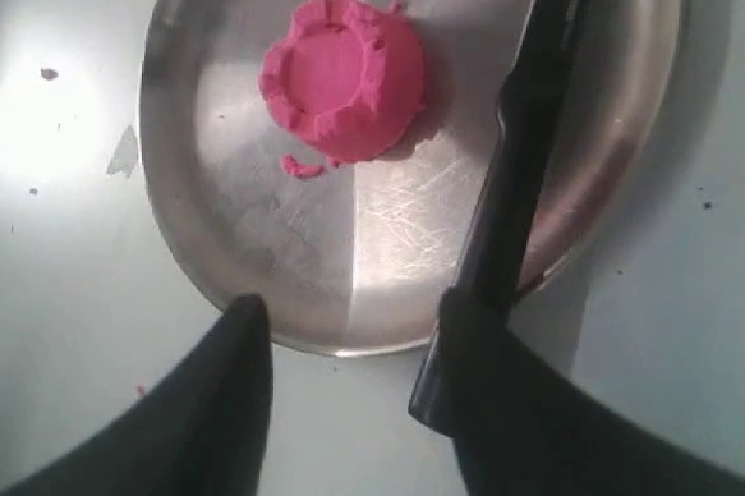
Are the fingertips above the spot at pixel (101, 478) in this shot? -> yes
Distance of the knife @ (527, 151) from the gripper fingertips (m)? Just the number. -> 0.120
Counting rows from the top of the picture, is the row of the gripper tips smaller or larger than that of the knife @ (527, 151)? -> larger
